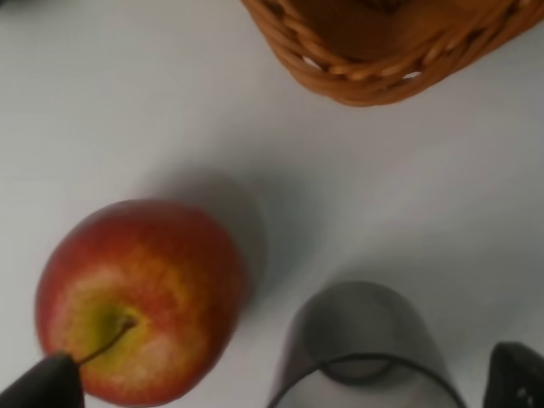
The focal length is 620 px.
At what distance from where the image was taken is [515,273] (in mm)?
276

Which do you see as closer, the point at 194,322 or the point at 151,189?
the point at 194,322

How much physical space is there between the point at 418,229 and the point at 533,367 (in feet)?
0.602

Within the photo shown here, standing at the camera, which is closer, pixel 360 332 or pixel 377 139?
pixel 360 332

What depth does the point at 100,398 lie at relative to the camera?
0.764 feet

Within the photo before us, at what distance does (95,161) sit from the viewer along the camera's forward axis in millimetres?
285

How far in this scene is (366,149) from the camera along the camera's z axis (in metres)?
0.272

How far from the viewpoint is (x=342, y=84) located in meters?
0.201

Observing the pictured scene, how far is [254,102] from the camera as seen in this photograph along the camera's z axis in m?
0.274

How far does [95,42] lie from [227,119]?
6.7cm

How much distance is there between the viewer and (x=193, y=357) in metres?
0.224

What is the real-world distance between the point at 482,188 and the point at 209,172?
0.119 m

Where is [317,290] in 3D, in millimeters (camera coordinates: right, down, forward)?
(21, 40, 285)

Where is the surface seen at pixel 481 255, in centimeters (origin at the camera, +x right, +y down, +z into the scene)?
(9.2, 2.3, 27.6)

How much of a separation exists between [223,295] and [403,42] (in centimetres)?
10.9

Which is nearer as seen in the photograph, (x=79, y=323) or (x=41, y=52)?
(x=79, y=323)

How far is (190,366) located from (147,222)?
55mm

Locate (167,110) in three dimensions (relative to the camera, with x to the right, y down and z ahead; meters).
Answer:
(-0.047, -0.042, 0.278)

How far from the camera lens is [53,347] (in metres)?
0.227

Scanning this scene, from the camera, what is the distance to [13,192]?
291 millimetres

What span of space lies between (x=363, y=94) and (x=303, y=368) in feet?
0.299
